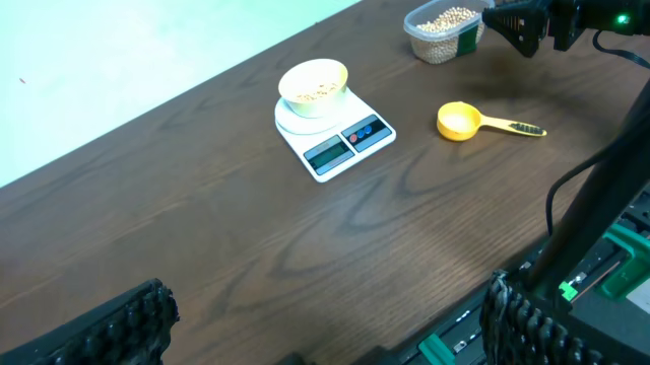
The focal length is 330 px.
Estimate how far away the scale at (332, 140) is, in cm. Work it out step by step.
Real size ≈ 14.9 cm
Edge pixels: (292, 146), (364, 102)
Apparent size = √((364 − 292)² + (146 − 102)²) = 84 px
Depth = focal length × real size ÷ apparent size = 330 × 14.9 ÷ 84 = 58.5 cm
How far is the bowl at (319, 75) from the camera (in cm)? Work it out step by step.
Real size ≈ 11.9 cm
Edge pixels: (278, 88), (346, 88)
Apparent size = 346 − 278 = 68 px
Depth = focal length × real size ÷ apparent size = 330 × 11.9 ÷ 68 = 57.8 cm
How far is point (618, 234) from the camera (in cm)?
35.1
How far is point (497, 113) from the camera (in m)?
0.530
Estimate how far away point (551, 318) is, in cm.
7.0
